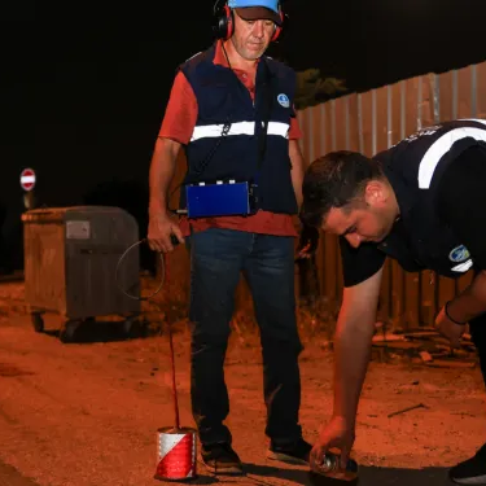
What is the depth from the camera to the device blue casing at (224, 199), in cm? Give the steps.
Opposite edges: (185, 200), (254, 197)
Physical size across the view ≈ 31.4 cm
Size in the image = √((254 - 185)² + (200 - 197)²) = 69 px
Focal length ≈ 960 px
Distance from the camera = focal length · physical size / size in the image = 960 · 31.4 / 69 = 436.9 cm
